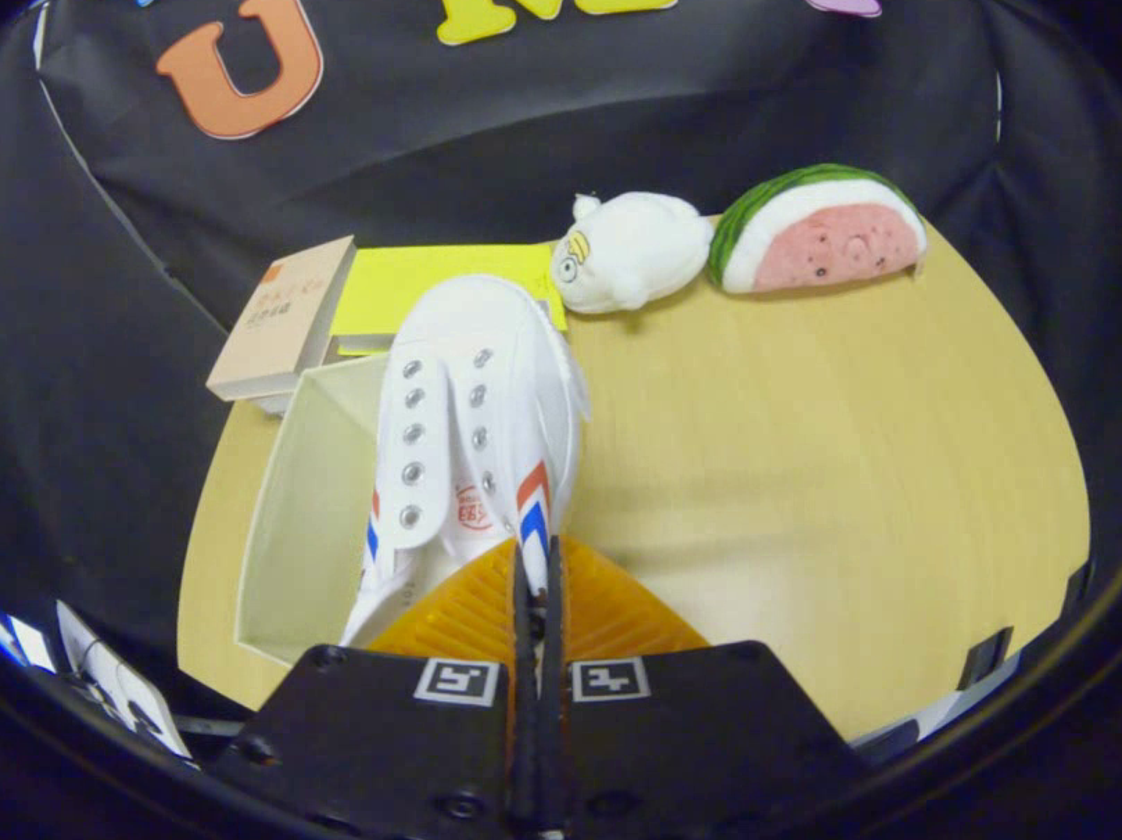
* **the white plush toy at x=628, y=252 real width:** 180mm
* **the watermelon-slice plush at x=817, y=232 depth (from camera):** 403mm
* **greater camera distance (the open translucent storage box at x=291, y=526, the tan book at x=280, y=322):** The tan book
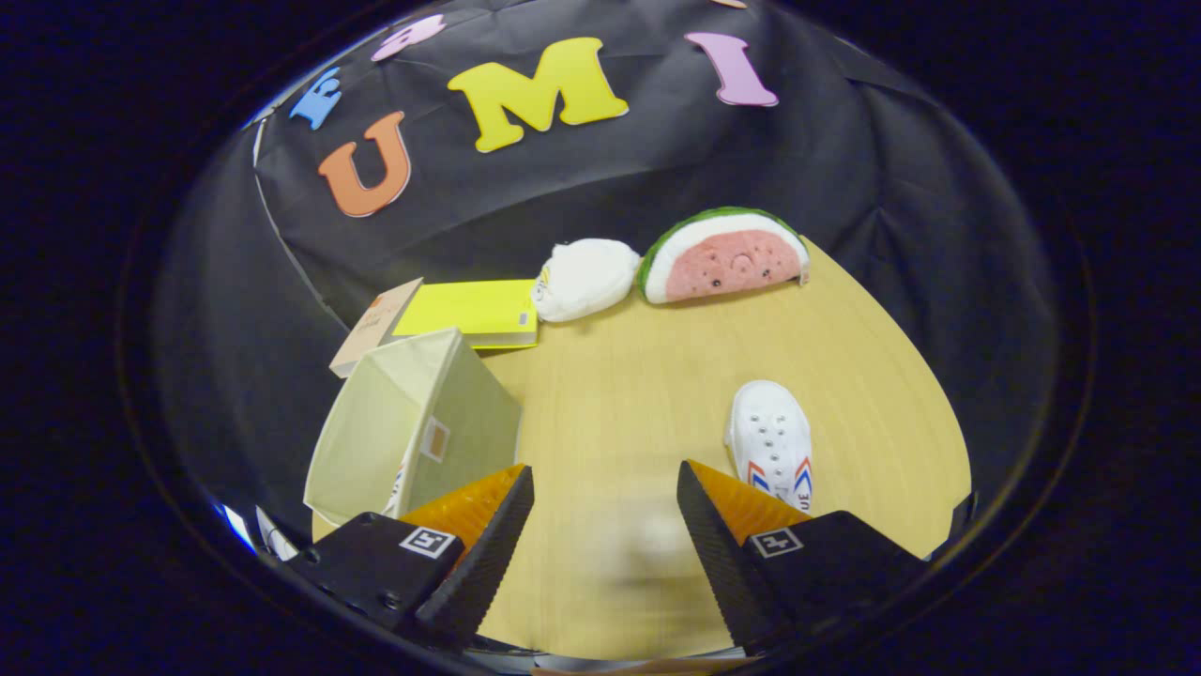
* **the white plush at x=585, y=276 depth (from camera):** 460mm
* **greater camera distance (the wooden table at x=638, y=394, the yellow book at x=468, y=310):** The yellow book
